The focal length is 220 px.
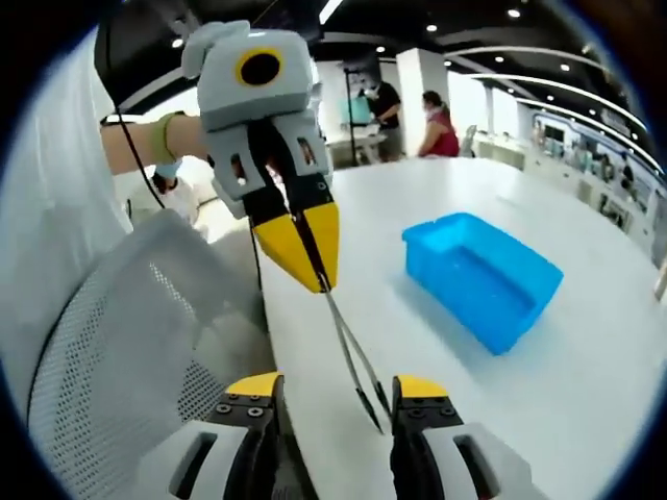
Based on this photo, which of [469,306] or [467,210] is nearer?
[469,306]

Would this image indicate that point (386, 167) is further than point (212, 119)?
Yes

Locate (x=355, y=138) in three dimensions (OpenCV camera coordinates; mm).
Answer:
(204, -1328, 1962)

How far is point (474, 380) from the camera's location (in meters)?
0.14

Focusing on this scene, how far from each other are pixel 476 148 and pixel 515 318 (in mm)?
3538

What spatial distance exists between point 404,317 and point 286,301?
0.444 feet

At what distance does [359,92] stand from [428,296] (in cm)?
202.6

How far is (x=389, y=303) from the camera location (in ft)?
0.74

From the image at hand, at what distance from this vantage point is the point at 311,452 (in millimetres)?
117

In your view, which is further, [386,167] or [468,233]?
[386,167]

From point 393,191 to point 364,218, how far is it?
17.0 cm

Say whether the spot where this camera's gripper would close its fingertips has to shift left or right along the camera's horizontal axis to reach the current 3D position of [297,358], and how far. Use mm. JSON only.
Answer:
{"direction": "left", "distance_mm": 39}

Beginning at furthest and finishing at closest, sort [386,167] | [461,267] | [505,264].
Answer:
[386,167] → [461,267] → [505,264]

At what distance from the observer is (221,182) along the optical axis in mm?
114

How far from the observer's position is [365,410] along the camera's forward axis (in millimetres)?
140

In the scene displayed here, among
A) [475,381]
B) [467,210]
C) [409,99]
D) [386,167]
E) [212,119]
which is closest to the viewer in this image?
[212,119]

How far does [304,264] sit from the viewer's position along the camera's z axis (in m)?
0.12

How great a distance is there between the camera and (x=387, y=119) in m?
2.03

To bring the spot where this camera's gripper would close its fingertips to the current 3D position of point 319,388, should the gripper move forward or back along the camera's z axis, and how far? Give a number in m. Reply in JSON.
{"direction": "forward", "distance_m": 0.037}

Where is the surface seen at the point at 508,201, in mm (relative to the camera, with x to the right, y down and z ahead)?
(423, -164, 402)

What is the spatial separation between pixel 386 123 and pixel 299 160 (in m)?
2.54

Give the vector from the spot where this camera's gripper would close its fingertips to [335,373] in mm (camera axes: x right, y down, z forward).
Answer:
(-5, 27, 46)

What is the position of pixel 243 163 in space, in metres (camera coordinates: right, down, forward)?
(-0.059, -0.067, 0.120)

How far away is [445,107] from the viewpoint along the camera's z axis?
1.31m

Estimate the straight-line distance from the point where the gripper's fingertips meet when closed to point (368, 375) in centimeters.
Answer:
5.2

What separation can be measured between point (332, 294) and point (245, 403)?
188mm

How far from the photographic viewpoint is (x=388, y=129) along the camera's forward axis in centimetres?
214.0
